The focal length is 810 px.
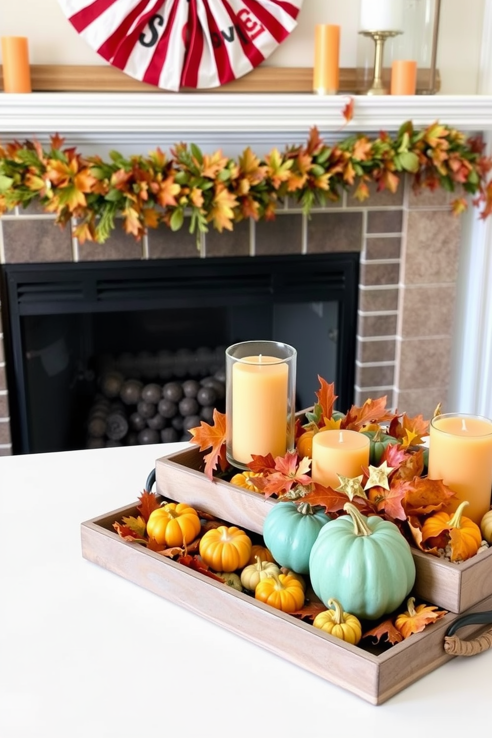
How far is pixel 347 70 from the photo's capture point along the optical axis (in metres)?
2.47

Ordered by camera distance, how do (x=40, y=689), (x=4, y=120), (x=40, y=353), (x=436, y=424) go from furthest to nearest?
(x=40, y=353), (x=4, y=120), (x=436, y=424), (x=40, y=689)

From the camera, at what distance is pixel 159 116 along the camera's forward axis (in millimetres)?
2260

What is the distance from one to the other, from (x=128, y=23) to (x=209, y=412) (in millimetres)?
1243

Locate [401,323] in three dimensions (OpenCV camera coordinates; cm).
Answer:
(52, -15, 272)

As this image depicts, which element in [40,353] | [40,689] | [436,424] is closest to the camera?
[40,689]

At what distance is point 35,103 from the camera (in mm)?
2189

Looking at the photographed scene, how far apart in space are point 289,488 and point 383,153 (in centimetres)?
171

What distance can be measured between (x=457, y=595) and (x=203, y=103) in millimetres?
1763

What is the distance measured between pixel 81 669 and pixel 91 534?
211mm

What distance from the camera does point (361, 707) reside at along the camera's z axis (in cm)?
77

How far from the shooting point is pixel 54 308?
251 cm

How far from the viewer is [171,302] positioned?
8.51 feet

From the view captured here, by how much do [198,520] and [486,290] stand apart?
1991mm

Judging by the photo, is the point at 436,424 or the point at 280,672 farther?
the point at 436,424

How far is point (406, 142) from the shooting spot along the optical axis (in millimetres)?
2416

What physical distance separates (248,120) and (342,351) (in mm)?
853

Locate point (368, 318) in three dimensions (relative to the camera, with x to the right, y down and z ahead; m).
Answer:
(0.41, -0.17, 2.71)

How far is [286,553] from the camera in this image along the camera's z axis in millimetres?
915

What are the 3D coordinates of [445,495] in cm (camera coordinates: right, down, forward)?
(23, 14, 93)

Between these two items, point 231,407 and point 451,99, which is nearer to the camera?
point 231,407

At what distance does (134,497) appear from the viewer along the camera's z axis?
3.99 feet

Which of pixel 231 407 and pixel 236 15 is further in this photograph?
pixel 236 15
